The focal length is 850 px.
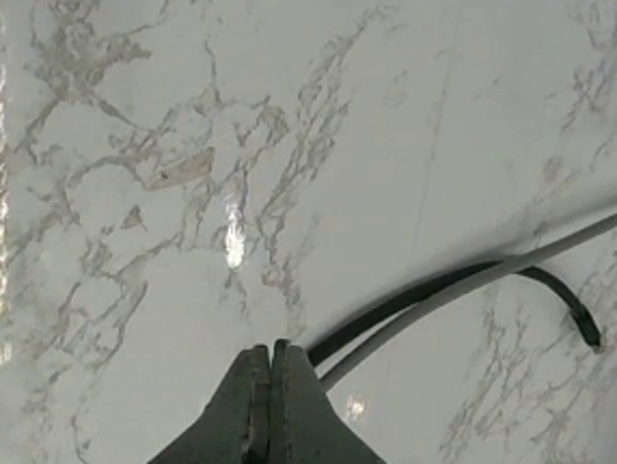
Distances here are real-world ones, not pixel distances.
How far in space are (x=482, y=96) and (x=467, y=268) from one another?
0.266ft

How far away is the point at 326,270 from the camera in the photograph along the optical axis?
12.98 inches

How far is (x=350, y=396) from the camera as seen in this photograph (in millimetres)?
369

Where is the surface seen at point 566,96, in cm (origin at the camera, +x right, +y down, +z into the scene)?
(11.3, -6.0, 37.7)

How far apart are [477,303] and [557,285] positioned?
0.046 m

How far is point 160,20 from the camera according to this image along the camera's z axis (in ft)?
0.806

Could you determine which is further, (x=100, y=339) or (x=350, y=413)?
(x=350, y=413)

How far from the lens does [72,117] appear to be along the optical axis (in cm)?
24.1

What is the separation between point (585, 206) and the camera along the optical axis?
42.2 cm

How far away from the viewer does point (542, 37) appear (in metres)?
0.351

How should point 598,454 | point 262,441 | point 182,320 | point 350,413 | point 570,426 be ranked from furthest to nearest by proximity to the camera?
point 598,454 > point 570,426 > point 350,413 > point 182,320 > point 262,441

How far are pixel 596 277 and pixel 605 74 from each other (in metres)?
0.119

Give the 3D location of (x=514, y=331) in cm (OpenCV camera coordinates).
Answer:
(10.4, 5.0, 42.9)

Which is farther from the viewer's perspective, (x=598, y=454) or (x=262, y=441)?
(x=598, y=454)

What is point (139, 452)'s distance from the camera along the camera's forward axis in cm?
30.8

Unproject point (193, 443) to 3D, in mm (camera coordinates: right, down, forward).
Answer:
(-14, 25, 98)

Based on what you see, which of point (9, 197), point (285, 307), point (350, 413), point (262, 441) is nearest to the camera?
point (262, 441)

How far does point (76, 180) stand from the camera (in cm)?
24.9

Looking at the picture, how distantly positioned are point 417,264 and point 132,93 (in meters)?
0.158

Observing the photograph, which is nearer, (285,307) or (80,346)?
(80,346)

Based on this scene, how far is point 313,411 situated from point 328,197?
0.681 ft

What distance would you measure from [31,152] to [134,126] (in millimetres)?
32

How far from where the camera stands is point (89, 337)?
10.80 inches
